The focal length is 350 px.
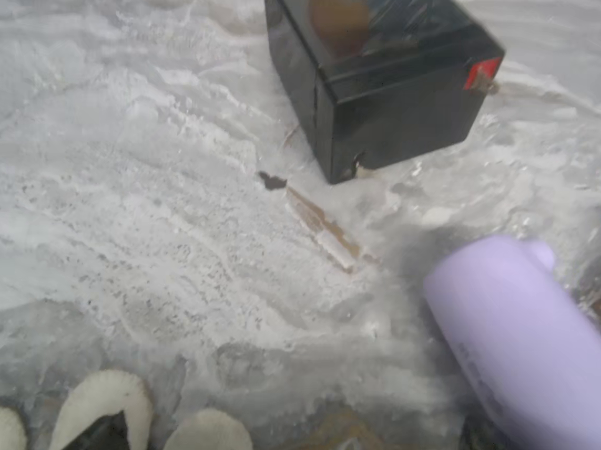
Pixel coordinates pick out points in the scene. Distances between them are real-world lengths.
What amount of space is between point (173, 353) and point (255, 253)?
1.92 inches

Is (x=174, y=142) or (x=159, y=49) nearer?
(x=174, y=142)

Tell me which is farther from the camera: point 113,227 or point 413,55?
point 113,227

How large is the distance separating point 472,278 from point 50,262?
17.1 cm

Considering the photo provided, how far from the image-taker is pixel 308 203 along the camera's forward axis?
16.2 cm

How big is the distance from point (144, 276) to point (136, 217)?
30mm

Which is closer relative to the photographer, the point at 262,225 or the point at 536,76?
the point at 262,225

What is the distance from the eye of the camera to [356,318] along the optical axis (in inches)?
5.27

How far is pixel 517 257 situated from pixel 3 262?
20.7 cm

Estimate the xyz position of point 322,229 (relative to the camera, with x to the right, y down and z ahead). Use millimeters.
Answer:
(9, 2, 155)

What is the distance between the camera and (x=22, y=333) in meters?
0.14

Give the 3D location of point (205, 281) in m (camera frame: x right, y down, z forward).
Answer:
(-0.040, 0.022, 0.145)

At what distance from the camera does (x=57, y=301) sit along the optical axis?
5.68 inches

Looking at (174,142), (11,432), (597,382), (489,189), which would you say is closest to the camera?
(597,382)

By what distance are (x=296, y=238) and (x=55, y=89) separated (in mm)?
180

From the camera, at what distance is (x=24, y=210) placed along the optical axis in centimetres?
16.9

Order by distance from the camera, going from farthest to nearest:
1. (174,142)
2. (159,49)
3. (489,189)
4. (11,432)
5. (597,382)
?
(159,49) → (174,142) → (489,189) → (11,432) → (597,382)

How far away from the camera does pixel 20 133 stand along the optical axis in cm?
19.7

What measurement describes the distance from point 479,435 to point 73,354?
139 mm

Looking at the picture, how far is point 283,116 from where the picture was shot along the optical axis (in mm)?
191

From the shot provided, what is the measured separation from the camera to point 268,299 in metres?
0.14

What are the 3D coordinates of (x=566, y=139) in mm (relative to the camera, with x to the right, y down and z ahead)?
(126, -38, 172)

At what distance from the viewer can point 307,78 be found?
5.95 inches
